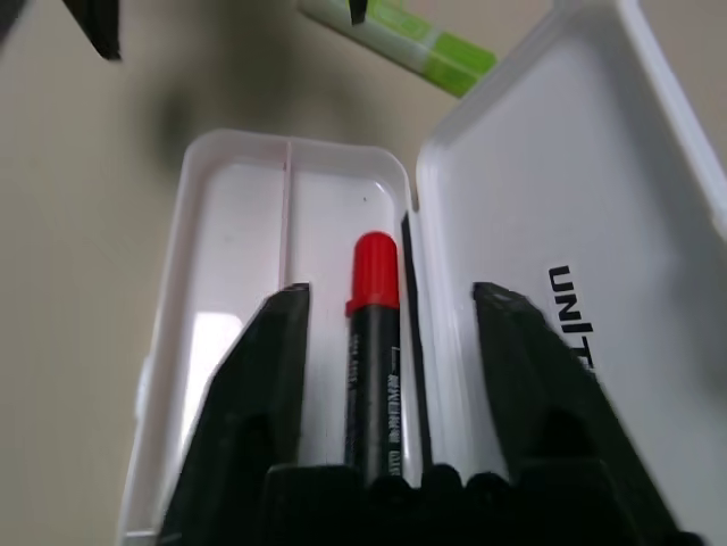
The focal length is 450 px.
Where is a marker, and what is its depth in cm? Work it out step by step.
Location: (373, 342)
Edges: (349, 359), (399, 358)
Apparent span = √((399 - 349)² + (359 - 358)²) = 50 px
True span ≈ 1.5 cm
Depth = focal length × true span / apparent span = 450 × 1.5 / 50 = 13.5 cm
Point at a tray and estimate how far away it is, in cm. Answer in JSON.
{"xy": [233, 240], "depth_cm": 15.8}
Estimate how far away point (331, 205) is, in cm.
17.4
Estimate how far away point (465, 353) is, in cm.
13.9
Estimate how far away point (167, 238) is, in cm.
15.7
